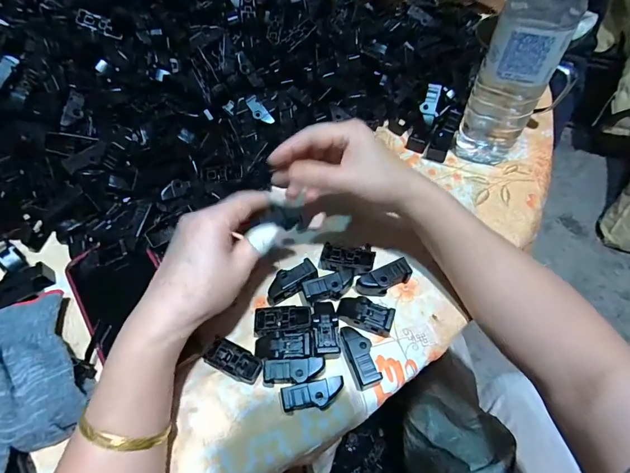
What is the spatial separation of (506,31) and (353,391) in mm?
327

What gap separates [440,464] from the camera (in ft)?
1.916

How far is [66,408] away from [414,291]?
0.980 feet

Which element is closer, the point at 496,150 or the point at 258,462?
the point at 258,462

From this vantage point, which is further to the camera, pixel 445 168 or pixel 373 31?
pixel 373 31

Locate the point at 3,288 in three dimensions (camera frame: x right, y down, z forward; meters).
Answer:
(-0.292, 0.048, 0.344)

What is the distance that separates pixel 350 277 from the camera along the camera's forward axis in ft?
1.080

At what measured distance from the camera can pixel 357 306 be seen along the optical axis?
0.317 meters

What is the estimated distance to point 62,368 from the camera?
11.28 inches

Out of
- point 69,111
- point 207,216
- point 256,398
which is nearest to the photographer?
point 207,216

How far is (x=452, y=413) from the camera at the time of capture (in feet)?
1.826

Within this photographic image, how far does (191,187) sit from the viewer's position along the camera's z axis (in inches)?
15.27

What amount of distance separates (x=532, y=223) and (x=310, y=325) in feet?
0.830

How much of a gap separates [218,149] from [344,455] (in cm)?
70.9

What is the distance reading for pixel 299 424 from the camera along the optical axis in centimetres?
28.7

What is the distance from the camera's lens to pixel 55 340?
0.312m

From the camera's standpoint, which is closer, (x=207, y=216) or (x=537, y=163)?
(x=207, y=216)

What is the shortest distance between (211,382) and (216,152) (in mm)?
232

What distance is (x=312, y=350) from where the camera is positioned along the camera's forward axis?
0.301 metres

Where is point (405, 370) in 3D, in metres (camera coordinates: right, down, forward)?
(0.075, 0.111, 0.303)

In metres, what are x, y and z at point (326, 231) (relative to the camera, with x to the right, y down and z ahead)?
(0.012, -0.005, 0.380)

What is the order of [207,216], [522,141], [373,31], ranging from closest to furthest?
[207,216], [522,141], [373,31]

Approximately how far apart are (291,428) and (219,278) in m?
0.133
